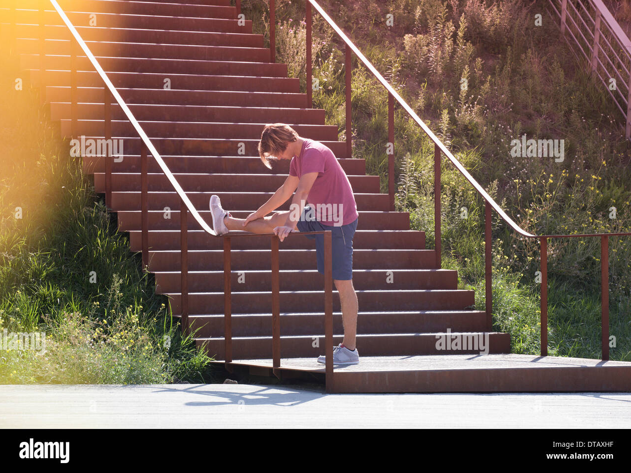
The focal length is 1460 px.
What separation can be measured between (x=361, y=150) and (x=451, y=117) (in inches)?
80.4

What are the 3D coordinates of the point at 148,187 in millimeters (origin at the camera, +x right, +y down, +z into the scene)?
(-1523, -445, 13321)

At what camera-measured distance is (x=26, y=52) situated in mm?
15181

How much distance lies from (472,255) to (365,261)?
2.35m

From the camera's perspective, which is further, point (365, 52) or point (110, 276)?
point (365, 52)

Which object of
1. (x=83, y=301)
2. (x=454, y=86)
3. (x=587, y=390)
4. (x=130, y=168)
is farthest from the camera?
(x=454, y=86)

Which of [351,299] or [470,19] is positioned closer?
[351,299]

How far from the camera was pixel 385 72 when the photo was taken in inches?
772

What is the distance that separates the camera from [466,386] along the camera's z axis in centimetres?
904

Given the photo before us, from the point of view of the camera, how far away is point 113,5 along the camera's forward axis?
56.8 ft

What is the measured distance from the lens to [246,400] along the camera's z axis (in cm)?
784

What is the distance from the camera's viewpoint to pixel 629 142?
18.5 meters

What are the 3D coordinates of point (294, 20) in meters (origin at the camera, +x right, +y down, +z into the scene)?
(-0.30, -3.02, 20.41)

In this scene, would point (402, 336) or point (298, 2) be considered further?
point (298, 2)

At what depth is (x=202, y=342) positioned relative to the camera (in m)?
10.6

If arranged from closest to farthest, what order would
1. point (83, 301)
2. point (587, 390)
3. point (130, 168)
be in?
point (587, 390)
point (83, 301)
point (130, 168)

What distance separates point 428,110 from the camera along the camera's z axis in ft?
62.0

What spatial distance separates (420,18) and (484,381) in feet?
43.6

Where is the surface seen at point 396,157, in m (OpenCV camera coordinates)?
(0.95, -0.94, 17.22)

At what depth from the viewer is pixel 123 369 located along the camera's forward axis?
9.09 metres

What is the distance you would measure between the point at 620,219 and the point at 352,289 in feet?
24.1

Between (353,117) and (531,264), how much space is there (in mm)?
3958

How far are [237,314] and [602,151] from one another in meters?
8.08
